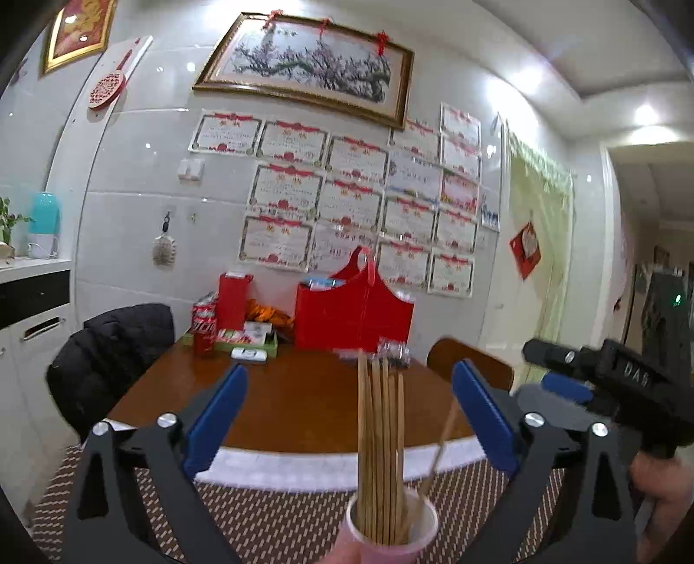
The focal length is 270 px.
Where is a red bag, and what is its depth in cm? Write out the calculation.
Pixel: (358, 314)
Edges: (297, 295), (408, 302)
Size in the image = sqrt((408 - 297)^2 + (302 - 295)^2) = 111 px
Actual size: about 38.3 cm
Distance from the camera = focal length * actual size / size in the image = 270 * 38.3 / 111 = 93.2 cm
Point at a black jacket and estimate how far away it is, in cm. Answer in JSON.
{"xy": [126, 333], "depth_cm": 47.5}
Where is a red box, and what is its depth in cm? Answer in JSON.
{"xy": [232, 284], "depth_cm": 80.9}
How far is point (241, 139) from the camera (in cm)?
86.3
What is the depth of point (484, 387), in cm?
8.6
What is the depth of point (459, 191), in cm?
117.2
